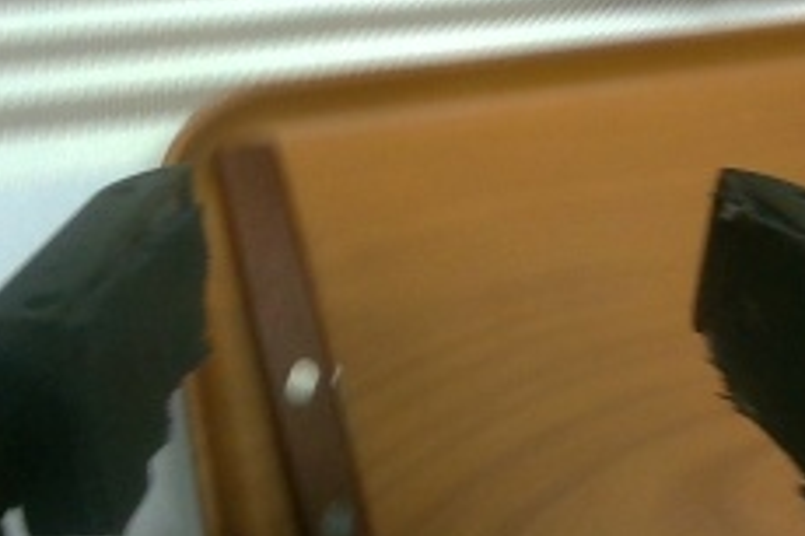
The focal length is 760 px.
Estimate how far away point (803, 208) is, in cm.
8.5
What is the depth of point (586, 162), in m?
0.20
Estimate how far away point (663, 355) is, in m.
0.17
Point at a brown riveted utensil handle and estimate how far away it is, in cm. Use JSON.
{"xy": [253, 194], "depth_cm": 17.6}
